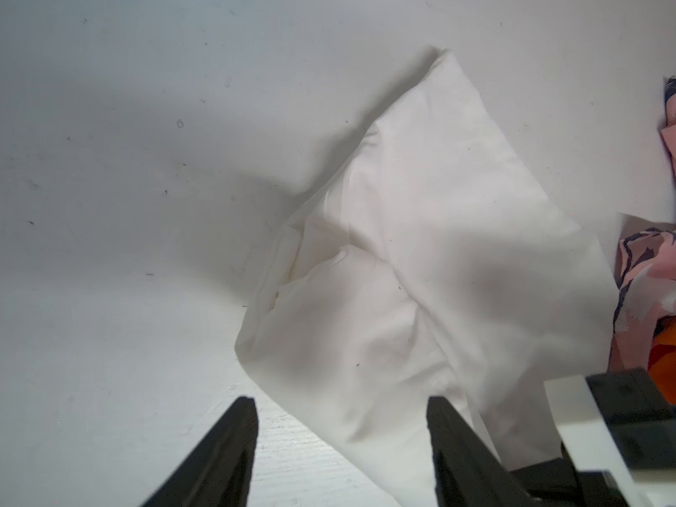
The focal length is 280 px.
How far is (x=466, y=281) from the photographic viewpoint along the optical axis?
0.851 ft

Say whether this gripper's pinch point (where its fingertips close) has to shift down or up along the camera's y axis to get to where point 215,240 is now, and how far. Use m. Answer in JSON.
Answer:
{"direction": "up", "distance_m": 0.058}

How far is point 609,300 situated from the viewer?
0.310 metres

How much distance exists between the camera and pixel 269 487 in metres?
0.201

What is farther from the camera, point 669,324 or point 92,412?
point 669,324

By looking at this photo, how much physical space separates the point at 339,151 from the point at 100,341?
0.204m

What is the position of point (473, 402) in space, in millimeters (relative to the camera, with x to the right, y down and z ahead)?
(120, 123, 251)

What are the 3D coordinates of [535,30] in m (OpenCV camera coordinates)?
(0.226, -0.238, 0.313)

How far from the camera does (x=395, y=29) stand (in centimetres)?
25.9

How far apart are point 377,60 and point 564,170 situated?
9.30 inches

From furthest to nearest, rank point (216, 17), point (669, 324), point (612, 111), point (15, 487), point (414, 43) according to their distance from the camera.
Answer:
point (612, 111) > point (669, 324) > point (414, 43) > point (216, 17) > point (15, 487)

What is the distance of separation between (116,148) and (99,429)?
0.165 m

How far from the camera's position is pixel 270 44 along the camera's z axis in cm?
22.5

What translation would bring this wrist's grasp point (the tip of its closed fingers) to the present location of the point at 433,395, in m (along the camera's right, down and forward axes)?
(0.061, 0.040, 0.094)

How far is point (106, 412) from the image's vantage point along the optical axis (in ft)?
0.587

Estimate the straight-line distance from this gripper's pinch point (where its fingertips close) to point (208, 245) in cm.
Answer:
15.1

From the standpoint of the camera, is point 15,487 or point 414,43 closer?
point 15,487

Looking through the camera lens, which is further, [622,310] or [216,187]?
[622,310]

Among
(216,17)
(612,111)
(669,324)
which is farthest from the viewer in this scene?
(612,111)

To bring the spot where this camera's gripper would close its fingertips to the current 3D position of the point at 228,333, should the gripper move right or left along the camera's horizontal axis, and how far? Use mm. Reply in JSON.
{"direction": "left", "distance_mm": 79}

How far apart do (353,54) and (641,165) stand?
39.2cm

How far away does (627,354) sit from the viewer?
29.6 centimetres

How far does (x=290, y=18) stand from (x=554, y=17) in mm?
320

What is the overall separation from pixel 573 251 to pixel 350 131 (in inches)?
10.65

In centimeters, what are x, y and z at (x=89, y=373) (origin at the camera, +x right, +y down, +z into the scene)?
(-15.1, 6.8, 17.8)

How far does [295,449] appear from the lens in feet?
0.682

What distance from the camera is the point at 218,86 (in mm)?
211
